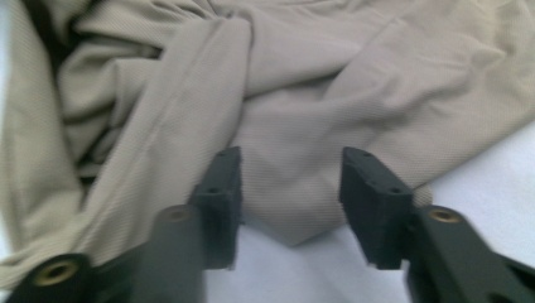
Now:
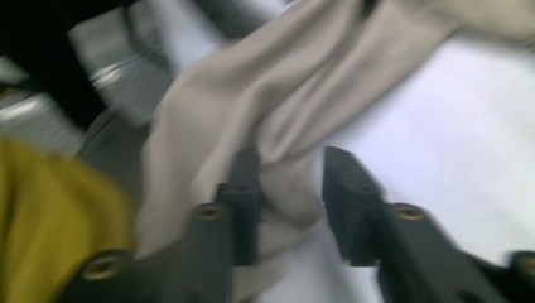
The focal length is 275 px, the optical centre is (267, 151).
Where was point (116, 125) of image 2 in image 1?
out of view
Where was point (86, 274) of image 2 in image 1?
on the gripper
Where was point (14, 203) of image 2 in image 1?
out of view
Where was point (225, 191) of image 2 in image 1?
on the gripper
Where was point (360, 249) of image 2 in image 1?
on the gripper
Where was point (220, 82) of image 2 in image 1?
out of view
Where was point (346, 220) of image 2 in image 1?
on the gripper
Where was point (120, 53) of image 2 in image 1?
out of view
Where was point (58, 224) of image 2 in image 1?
out of view
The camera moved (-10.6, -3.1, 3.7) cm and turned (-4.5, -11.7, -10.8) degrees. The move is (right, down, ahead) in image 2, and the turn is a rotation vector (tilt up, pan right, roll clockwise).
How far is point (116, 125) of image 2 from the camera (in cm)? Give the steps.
In image 1: out of view, so can't triangulate
Depth ≈ 24.4 cm
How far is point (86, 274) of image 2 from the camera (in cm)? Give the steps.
In image 1: it moves with the camera, so can't triangulate
Depth ≈ 5.5 cm
